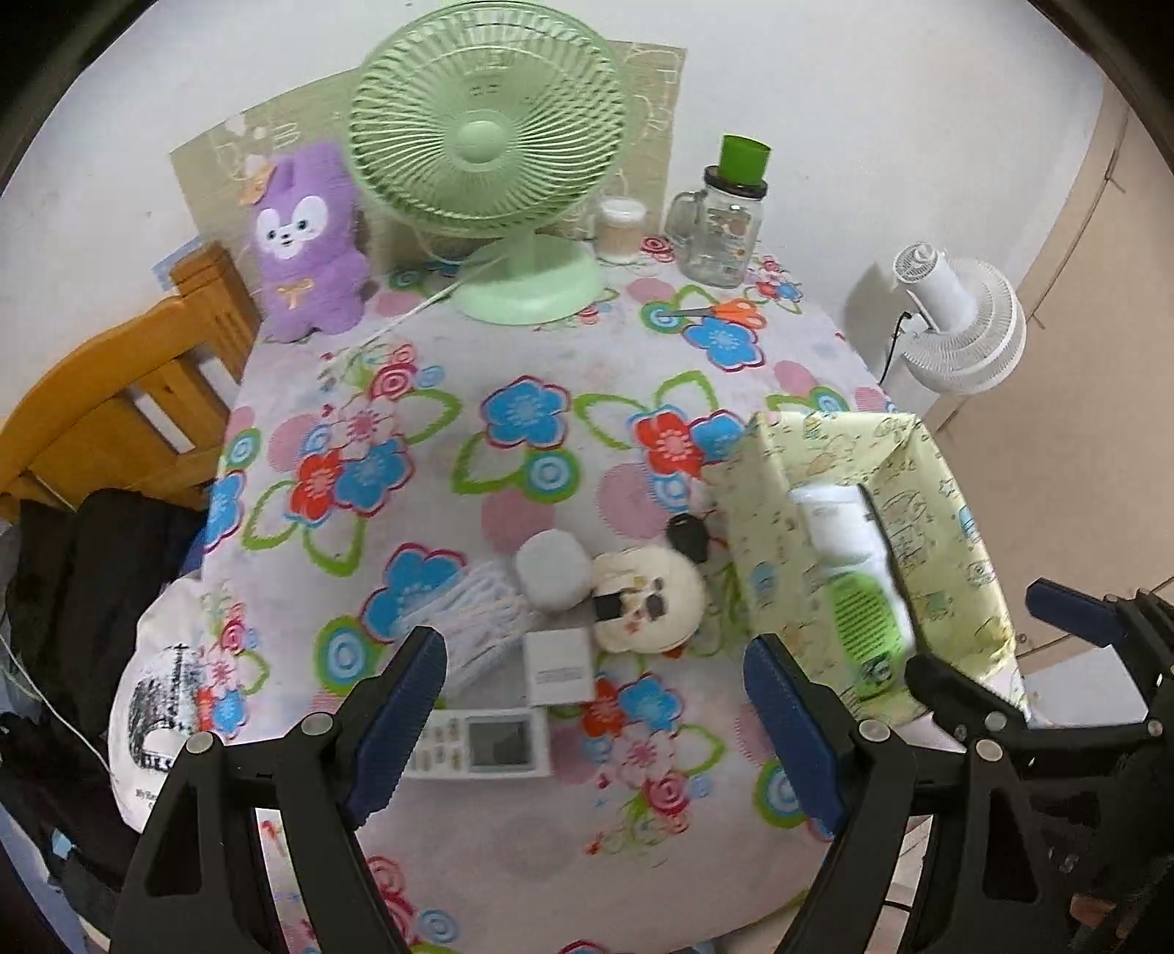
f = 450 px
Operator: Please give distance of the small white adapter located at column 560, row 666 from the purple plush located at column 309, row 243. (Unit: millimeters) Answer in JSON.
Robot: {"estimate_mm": 459}
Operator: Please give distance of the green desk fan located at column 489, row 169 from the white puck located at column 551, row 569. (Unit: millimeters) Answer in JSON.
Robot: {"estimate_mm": 285}
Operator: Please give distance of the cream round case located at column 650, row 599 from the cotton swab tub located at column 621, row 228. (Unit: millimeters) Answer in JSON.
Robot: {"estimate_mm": 417}
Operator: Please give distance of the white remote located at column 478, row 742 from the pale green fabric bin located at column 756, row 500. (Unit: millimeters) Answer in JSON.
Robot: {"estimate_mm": 220}
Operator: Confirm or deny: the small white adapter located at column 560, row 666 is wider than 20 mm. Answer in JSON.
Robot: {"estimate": true}
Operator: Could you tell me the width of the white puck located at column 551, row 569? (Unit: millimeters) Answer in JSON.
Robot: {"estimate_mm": 48}
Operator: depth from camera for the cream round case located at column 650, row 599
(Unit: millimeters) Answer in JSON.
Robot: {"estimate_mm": 293}
